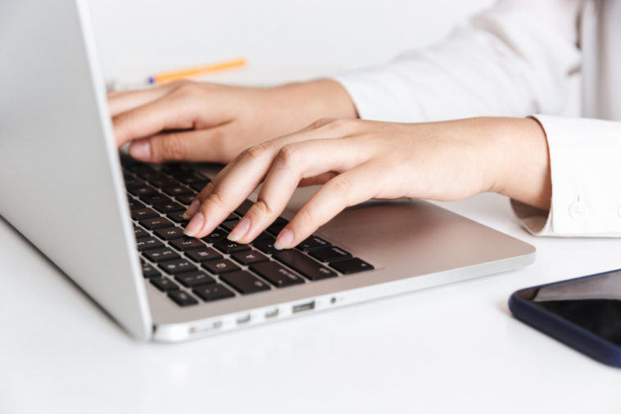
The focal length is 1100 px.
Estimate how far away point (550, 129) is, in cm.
68.2
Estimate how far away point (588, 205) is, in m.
0.658
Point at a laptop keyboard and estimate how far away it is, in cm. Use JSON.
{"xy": [215, 252], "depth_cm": 57.5}
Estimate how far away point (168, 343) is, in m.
0.513
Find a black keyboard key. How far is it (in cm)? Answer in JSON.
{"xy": [304, 264], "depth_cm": 56.6}
